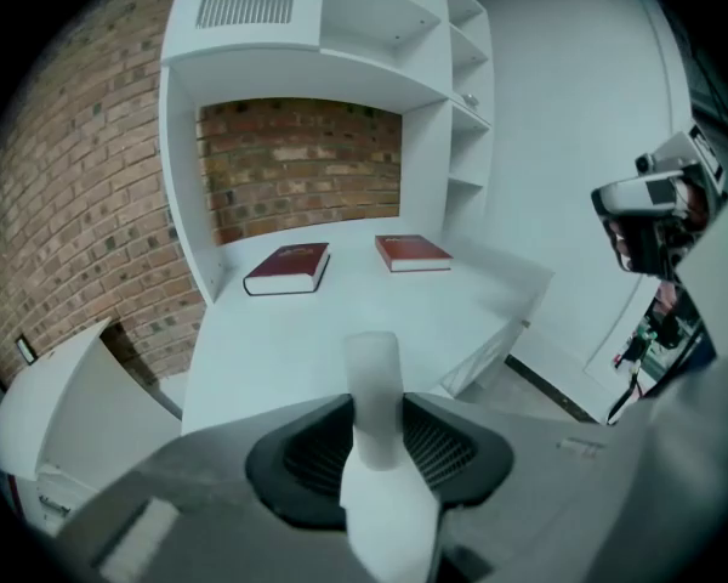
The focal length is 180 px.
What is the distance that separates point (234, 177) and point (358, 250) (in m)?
0.474

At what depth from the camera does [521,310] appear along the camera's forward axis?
313 mm

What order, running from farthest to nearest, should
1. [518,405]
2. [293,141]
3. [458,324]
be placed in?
[518,405] > [293,141] > [458,324]

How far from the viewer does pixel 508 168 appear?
552mm

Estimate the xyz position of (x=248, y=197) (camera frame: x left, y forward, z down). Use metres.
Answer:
(0.383, 0.520, -0.314)

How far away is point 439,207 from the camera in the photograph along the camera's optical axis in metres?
0.567

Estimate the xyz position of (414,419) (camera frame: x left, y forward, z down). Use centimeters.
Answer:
(-2.9, 9.2, 7.5)

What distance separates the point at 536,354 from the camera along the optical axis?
0.749 m

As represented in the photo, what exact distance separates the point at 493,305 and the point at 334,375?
33.1 centimetres

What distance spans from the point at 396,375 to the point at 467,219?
0.858 meters

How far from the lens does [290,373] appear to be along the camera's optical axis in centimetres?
21.0

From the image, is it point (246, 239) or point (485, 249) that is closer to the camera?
point (246, 239)

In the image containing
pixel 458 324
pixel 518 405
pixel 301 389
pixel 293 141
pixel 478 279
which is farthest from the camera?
pixel 518 405

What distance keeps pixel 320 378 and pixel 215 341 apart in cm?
20.2

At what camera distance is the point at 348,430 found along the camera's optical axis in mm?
98

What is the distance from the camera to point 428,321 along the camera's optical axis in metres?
0.290

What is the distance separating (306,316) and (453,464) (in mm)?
288

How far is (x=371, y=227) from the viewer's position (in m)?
0.700

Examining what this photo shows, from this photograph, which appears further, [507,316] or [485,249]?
[485,249]

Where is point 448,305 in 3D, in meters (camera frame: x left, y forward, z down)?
(-0.160, 0.327, 0.026)

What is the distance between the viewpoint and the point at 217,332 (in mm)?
272

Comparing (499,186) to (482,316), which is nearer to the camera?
(482,316)

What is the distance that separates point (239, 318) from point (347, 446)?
1.006ft
